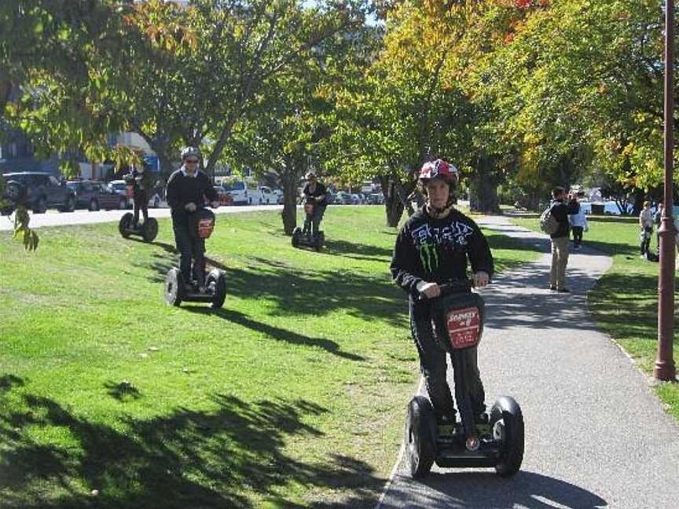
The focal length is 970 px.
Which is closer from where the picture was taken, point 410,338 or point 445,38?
point 410,338

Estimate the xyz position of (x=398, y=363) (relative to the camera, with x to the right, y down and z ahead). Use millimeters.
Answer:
(614, 1126, 9992)

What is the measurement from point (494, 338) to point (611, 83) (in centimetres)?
463

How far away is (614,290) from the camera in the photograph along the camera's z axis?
18000mm

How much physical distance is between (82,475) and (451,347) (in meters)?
2.29

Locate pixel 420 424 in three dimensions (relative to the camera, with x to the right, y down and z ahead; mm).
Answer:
(493, 1031, 5852)

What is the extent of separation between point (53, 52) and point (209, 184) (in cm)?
661

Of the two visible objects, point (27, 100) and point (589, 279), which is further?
point (589, 279)

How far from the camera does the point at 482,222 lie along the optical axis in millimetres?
50062

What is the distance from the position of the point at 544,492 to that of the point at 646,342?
6.23 meters

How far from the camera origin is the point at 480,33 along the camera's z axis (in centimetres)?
1741

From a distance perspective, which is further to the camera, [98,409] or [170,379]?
[170,379]

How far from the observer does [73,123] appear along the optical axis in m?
5.50

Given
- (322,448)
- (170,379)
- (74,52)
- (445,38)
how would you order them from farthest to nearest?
(445,38)
(170,379)
(322,448)
(74,52)

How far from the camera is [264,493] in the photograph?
18.4 feet

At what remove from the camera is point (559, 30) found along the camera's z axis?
13.8 meters

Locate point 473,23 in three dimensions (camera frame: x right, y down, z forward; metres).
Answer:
(2.45, -4.22, 17.69)

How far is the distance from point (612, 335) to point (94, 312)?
6299 millimetres

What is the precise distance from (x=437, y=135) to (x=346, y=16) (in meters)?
8.32

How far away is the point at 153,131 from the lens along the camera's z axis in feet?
56.7

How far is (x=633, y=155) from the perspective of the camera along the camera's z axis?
672 inches

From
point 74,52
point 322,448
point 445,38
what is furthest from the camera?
point 445,38

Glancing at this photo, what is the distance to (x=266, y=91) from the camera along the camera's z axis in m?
21.0
